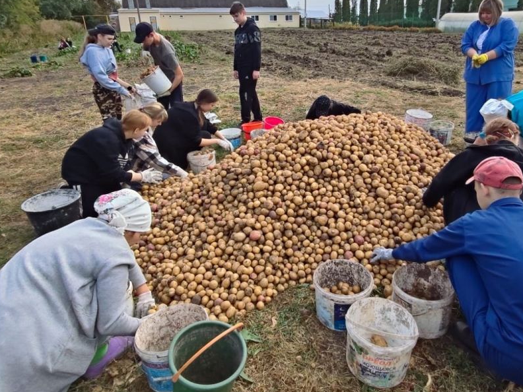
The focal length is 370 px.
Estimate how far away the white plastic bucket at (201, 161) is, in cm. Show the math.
Opposite edges: (187, 160), (216, 160)
Physical size: about 36.0 cm
Size in pixels = 216 - 187 = 29 px
Distance from the camera = focal length * physical size / size in pixels = 370 * 36.0 / 29 = 459.3 cm
